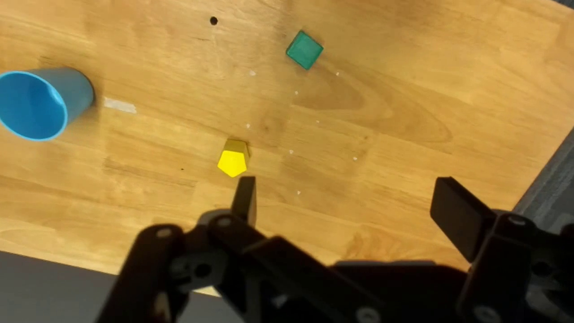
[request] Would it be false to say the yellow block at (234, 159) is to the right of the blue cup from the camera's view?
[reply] no
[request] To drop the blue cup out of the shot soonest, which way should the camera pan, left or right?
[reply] right
